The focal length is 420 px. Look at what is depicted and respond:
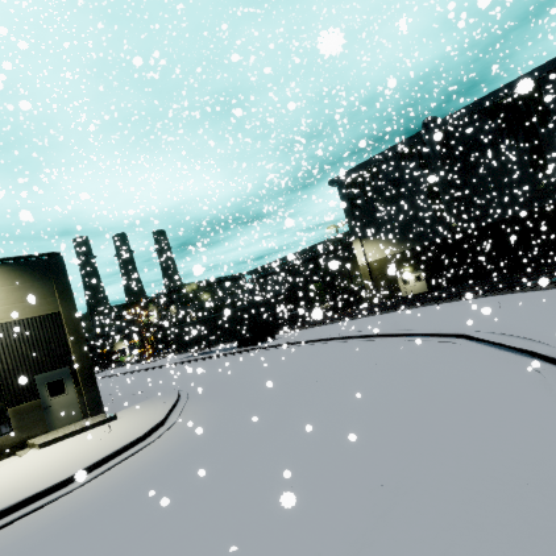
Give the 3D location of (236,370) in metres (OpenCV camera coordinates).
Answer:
(-2.54, 5.62, 24.61)

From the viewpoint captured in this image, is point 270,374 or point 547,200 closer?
point 270,374

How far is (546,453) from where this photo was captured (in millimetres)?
6201

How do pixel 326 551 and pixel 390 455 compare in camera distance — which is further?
pixel 390 455

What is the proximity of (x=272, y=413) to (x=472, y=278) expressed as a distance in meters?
36.6

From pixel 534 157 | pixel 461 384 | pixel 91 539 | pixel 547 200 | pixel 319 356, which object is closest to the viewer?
pixel 91 539

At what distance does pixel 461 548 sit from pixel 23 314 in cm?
1816

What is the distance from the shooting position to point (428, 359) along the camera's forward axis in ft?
47.3

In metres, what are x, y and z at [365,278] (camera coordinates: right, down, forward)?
(10.13, 0.34, 51.12)

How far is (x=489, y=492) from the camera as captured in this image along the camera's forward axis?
5.54 m

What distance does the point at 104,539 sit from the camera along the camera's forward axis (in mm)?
6639

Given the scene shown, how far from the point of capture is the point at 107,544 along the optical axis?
642 centimetres

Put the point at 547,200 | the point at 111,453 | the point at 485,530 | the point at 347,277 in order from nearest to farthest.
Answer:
the point at 485,530, the point at 111,453, the point at 547,200, the point at 347,277

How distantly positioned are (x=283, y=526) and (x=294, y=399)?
7668 mm

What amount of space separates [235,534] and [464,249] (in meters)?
42.6

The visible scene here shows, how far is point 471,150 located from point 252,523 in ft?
142

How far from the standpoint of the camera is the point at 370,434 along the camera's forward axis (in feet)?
28.5

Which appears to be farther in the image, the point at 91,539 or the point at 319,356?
the point at 319,356

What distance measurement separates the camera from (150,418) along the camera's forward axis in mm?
15168

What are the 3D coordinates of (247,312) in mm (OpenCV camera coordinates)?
(-2804, 3179, 36323)

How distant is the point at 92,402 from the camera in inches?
709

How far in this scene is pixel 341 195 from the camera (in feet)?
170

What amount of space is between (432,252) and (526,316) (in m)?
30.8
